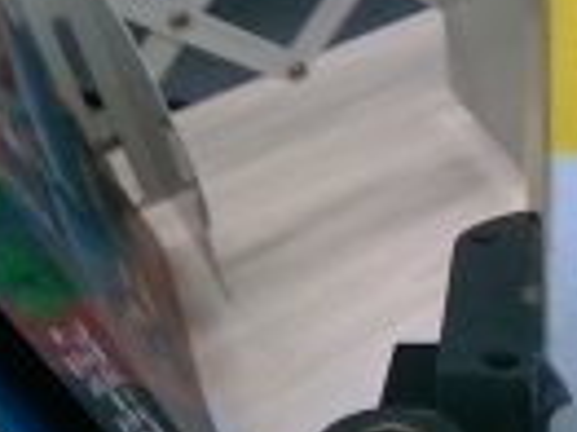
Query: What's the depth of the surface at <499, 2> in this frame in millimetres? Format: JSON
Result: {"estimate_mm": 377}
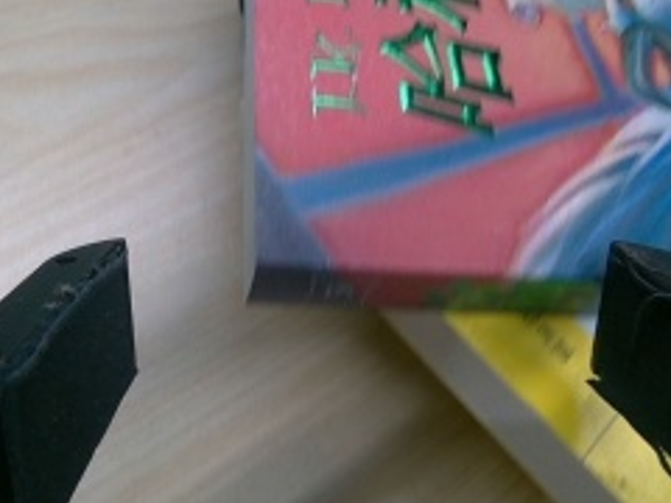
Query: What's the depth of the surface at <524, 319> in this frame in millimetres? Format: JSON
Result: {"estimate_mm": 93}
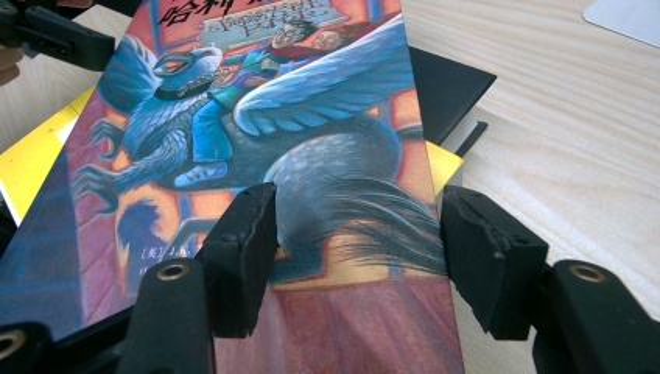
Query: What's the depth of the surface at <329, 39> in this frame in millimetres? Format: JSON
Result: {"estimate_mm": 143}
